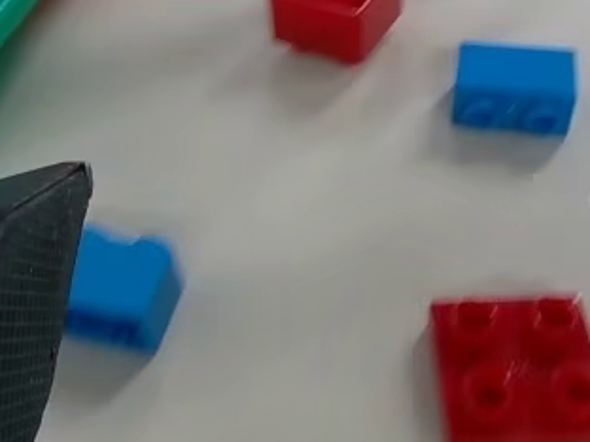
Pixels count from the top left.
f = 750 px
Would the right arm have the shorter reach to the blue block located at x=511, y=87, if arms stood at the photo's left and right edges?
yes

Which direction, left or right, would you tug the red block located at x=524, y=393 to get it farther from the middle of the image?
right

